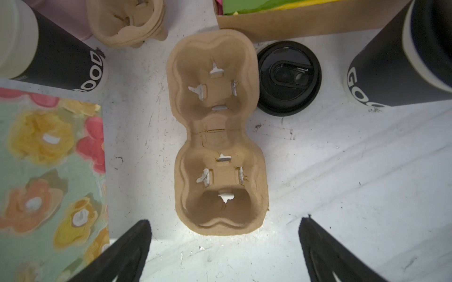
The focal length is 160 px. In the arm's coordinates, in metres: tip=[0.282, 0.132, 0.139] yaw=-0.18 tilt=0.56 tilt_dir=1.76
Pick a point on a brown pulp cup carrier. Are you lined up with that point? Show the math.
Brown pulp cup carrier: pixel (212, 72)
Where the gripper would land: (241, 181)
Gap right in the picture: about -0.041 m
Gap up in the picture: about 0.142 m
Picture right, in the arm's axes = (cos(yaw), sin(yaw)) = (cos(-0.18), sin(-0.18)) = (0.984, -0.179)
Picture up, in the arm's axes = (-sin(yaw), cos(yaw)) = (0.179, 0.984)
Move = gap right * picture right + gap up * picture up = -0.041 * (0.984, -0.179) + 0.142 * (0.179, 0.984) = (-0.015, 0.147) m
Target = tip + move = (0.282, 0.132) + (-0.015, 0.147) = (0.267, 0.279) m
Length of the move = sqrt((-0.015)^2 + 0.147^2) = 0.148 m
Lined up (within 0.02 m)? 0.148 >= 0.02, so no
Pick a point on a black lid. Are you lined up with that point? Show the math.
Black lid: pixel (289, 66)
Where the gripper would land: (241, 181)
Gap right in the picture: about 0.060 m
Gap up in the picture: about 0.134 m
Picture right, in the arm's axes = (cos(yaw), sin(yaw)) = (cos(-0.18), sin(-0.18)) = (0.984, -0.179)
Picture up, in the arm's axes = (-sin(yaw), cos(yaw)) = (0.179, 0.984)
Move = gap right * picture right + gap up * picture up = 0.060 * (0.984, -0.179) + 0.134 * (0.179, 0.984) = (0.083, 0.121) m
Target = tip + move = (0.282, 0.132) + (0.083, 0.121) = (0.365, 0.253) m
Length of the move = sqrt(0.083^2 + 0.121^2) = 0.147 m
Lined up (within 0.02 m)? 0.147 >= 0.02, so no
